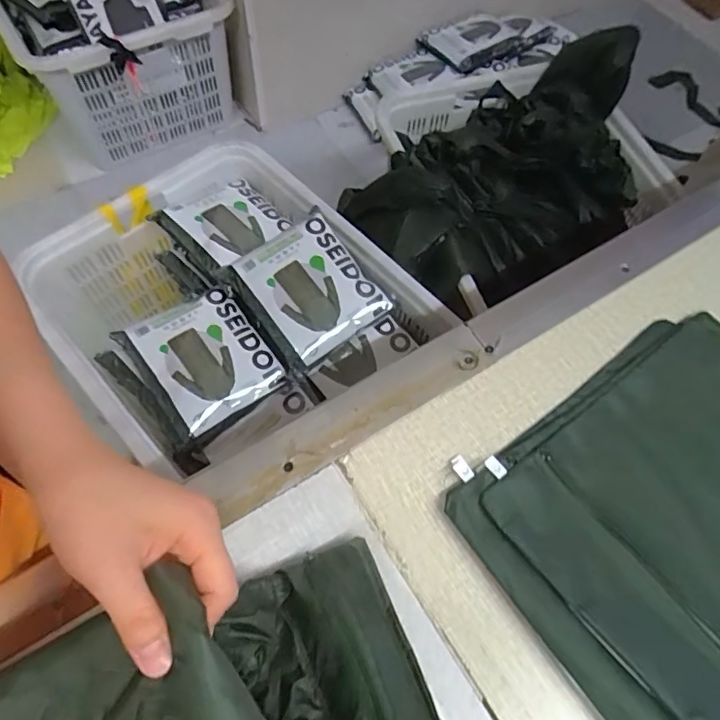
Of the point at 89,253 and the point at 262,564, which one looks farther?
the point at 89,253

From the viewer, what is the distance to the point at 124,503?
0.811 feet

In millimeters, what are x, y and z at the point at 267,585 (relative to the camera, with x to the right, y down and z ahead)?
(-62, 151, 350)

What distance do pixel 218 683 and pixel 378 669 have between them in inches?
5.04

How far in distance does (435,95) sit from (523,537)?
46.60 inches

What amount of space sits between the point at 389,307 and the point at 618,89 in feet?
3.053

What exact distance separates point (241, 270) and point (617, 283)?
0.696 meters

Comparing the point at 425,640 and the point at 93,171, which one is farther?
the point at 93,171

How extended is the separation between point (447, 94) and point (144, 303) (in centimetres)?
89.7

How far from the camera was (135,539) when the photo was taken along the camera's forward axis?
244 mm

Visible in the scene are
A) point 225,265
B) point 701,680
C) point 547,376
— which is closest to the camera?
point 701,680

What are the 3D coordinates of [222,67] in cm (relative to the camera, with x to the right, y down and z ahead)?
(-39.9, -84.9, 151.1)

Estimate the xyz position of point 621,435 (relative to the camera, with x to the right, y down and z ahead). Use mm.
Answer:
(218, 63, 434)

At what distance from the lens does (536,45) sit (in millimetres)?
1867

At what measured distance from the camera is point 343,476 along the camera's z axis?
0.418 metres

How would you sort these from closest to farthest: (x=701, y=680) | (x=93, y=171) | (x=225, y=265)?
(x=701, y=680) < (x=225, y=265) < (x=93, y=171)

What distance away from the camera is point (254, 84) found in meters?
1.513

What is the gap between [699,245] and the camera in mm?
547

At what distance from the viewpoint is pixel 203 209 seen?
111.6 cm

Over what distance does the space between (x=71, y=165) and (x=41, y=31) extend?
0.356m

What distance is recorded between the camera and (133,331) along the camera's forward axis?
0.982 meters

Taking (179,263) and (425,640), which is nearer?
(425,640)

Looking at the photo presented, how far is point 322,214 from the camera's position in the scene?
106.7 centimetres
